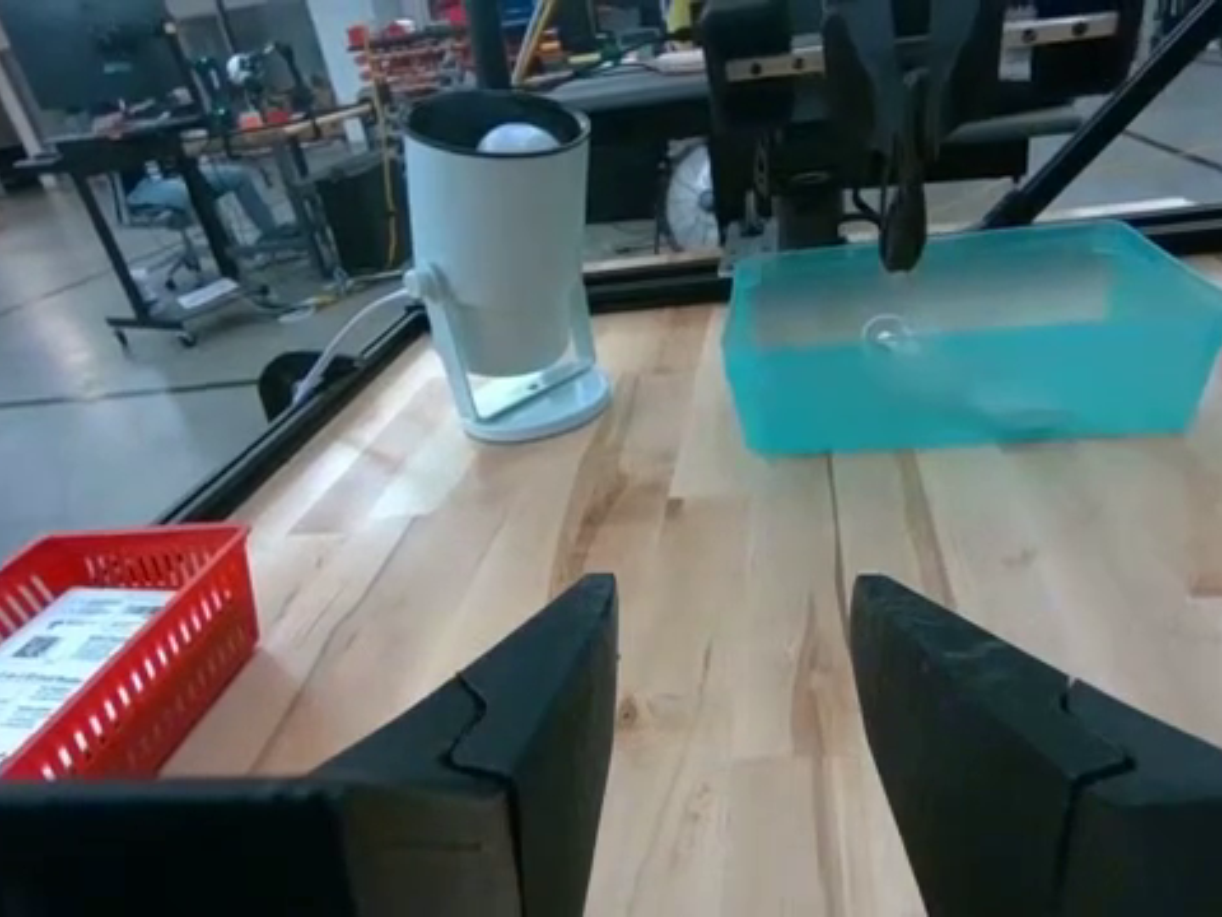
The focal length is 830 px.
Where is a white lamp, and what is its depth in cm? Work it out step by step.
Location: (492, 141)
Endpoints: (486, 92), (516, 439)
Apparent span = sqrt((516 - 486)**2 + (439 - 92)**2) = 348 px
Physical span ~ 26.0 cm
Distance from the camera = focal length * physical span / apparent span = 830 * 26.0 / 348 = 62.0 cm
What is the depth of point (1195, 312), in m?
0.496
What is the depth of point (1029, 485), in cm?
51.4
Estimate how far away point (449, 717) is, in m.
0.067
